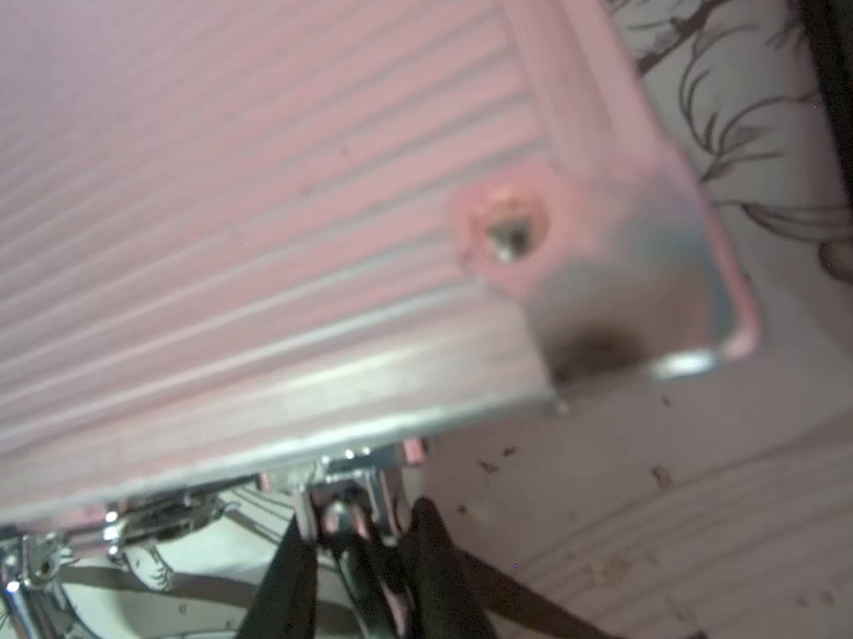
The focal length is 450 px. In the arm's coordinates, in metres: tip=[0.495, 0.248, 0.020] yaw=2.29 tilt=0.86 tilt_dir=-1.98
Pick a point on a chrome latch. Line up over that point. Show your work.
Chrome latch: pixel (343, 505)
Spot straight below the gripper: (366, 529)
Gap right in the picture: about 0.002 m
Gap up in the picture: about 0.006 m
Picture right, in the arm's axes = (cos(yaw), sin(yaw)) = (cos(2.29), sin(2.29)) = (-0.659, 0.752)
Picture up, in the arm's axes = (-sin(yaw), cos(yaw)) = (-0.752, -0.659)
Move = gap right * picture right + gap up * picture up = 0.002 * (-0.659, 0.752) + 0.006 * (-0.752, -0.659) = (-0.006, -0.002) m
New position = tip + move = (0.495, 0.248) + (-0.006, -0.002) = (0.489, 0.246) m
Distance to move = sqrt((-0.006)^2 + (-0.002)^2) = 0.006 m
Lined up before the move (within 0.02 m)? 0.006 < 0.02, so yes
